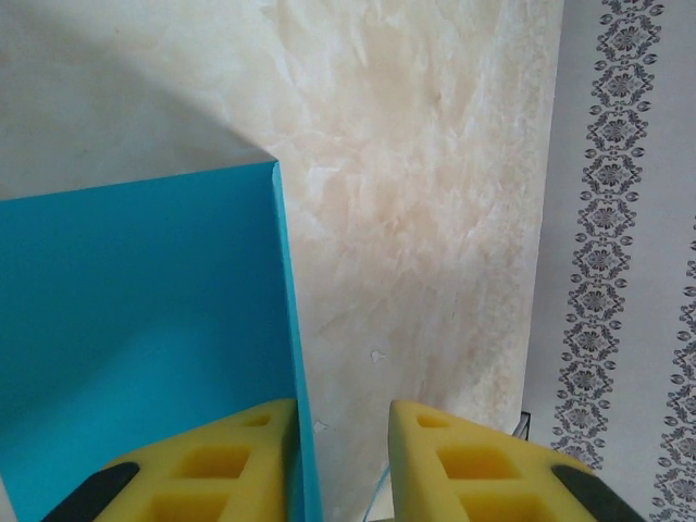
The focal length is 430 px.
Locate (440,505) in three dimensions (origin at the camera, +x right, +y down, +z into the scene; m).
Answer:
(0.013, 0.031, 0.055)

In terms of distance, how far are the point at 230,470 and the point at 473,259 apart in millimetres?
303

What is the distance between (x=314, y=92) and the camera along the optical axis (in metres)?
0.162

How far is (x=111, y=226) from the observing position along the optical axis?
0.103m

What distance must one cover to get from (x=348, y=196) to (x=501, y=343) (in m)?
0.344

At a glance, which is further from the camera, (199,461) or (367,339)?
(367,339)

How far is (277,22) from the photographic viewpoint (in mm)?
142

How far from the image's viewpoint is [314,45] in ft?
0.521

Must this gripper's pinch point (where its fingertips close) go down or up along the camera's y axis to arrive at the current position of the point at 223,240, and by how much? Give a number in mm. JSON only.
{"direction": "up", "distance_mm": 42}

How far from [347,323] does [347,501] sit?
9.7 cm

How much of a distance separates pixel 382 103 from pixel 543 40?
37.5 cm

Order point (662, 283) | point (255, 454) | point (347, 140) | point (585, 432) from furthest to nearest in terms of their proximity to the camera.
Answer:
point (585, 432)
point (662, 283)
point (347, 140)
point (255, 454)

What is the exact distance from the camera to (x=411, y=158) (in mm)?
235

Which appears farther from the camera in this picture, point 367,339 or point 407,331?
point 407,331

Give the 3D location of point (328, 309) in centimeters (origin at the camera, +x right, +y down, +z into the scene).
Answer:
(-0.5, 1.9, 18.6)

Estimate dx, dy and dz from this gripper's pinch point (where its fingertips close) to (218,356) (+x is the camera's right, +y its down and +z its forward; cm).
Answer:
(-4.0, -0.5, 4.2)

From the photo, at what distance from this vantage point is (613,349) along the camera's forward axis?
23.66 inches

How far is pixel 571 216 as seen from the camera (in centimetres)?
61.8

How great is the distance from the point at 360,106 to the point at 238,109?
0.072m

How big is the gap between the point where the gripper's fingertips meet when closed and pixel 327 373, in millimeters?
98

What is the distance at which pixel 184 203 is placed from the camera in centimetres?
11.9

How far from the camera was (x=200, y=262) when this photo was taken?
0.413 feet

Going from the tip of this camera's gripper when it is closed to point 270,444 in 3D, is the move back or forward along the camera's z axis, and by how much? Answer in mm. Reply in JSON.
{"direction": "back", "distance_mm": 23}

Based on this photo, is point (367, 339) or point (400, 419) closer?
point (400, 419)

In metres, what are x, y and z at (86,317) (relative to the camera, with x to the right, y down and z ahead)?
(-0.060, 0.012, 0.101)

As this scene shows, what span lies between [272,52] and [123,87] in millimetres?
56

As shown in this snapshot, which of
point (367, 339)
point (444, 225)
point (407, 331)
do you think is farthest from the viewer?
point (444, 225)
